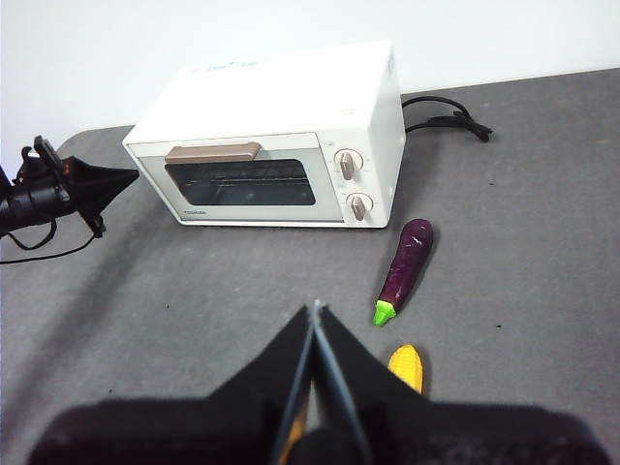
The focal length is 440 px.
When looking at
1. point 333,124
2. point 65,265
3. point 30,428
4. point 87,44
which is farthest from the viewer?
point 87,44

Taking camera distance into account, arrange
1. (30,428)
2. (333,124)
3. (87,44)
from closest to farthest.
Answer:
1. (333,124)
2. (30,428)
3. (87,44)

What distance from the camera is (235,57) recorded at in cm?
89.8

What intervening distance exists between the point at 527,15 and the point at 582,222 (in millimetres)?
390

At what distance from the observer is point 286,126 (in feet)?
1.78

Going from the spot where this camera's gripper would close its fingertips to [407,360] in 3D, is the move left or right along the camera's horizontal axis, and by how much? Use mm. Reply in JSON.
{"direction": "right", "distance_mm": 97}

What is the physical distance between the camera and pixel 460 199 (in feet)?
2.17

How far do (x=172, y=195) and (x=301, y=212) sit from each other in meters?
0.21

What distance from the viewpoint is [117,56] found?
0.94m

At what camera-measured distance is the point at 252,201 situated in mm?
670

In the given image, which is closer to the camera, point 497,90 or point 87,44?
point 497,90

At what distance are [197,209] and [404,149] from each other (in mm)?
372

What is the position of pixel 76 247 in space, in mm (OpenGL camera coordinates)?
(-446, -30, -811)

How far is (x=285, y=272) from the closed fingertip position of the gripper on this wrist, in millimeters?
521

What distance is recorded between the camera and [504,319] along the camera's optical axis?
519 millimetres

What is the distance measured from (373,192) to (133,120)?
0.75 meters

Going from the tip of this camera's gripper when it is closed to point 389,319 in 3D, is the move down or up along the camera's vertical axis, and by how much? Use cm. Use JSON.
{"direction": "down", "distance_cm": 8.6}

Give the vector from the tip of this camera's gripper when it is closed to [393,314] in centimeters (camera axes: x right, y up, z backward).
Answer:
(9.5, -7.8, -41.1)

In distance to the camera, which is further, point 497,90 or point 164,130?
point 497,90

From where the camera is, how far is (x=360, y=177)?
0.56 metres

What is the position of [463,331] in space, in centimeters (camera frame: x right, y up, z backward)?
(17.3, -12.0, -52.1)

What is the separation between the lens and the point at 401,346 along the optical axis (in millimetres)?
526

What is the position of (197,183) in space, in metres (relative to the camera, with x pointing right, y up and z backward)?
(-0.190, 0.075, -0.688)

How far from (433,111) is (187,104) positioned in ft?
1.48

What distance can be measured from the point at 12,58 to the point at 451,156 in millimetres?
989

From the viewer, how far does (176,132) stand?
601 millimetres

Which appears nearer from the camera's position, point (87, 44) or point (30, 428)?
point (30, 428)
